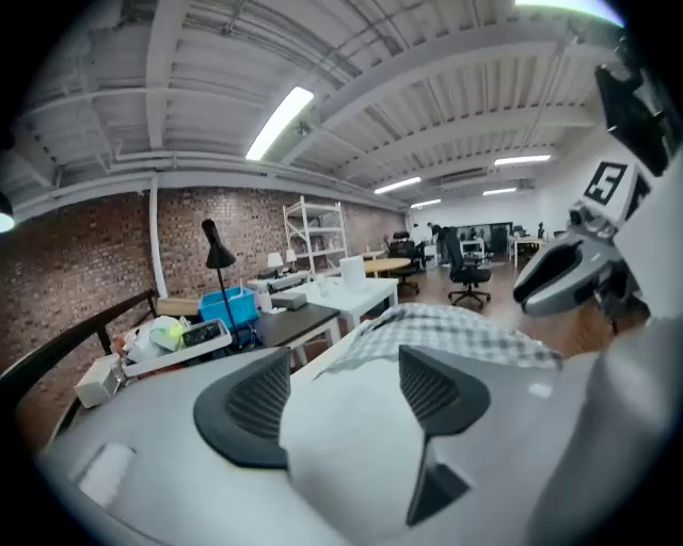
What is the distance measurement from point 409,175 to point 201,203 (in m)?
4.658

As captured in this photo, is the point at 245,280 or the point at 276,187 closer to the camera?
the point at 245,280

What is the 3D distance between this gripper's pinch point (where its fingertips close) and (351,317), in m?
0.707

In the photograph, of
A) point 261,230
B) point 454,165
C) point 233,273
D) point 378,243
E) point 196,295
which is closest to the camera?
point 196,295

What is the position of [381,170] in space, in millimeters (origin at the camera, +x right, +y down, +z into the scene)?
(896, -2527, 3693)

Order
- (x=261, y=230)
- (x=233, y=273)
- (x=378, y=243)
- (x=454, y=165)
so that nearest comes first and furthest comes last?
(x=233, y=273) < (x=261, y=230) < (x=454, y=165) < (x=378, y=243)

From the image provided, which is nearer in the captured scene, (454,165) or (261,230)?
(261,230)

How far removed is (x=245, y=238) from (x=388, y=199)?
4.406 meters

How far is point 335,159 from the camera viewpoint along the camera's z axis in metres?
3.006

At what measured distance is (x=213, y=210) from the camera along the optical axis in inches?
78.36

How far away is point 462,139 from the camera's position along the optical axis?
226.4 centimetres

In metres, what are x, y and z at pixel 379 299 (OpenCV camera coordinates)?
(0.209, 0.190, 0.998)

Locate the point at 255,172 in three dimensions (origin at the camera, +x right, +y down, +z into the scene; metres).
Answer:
(-1.631, -1.748, 2.431)

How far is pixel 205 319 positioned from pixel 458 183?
5869mm

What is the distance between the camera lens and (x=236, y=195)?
7.351 ft

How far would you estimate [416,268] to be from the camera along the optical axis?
3.008 metres

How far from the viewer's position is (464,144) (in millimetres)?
2434

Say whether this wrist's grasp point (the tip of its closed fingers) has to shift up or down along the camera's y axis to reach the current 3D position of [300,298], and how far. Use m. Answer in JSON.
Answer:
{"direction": "down", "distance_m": 0.119}

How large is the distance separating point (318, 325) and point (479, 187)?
6233mm

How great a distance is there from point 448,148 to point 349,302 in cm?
400.1

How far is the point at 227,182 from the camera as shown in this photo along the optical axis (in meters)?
2.092

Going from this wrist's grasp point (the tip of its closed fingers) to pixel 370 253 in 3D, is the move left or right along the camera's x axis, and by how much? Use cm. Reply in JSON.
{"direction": "right", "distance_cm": 67.2}

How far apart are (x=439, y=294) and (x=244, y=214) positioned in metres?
3.614

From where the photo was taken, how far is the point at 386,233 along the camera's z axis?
5689mm

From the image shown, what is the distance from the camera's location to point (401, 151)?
2524 mm

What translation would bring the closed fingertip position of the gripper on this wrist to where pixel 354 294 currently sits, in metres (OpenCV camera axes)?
(0.045, 0.107, 0.884)
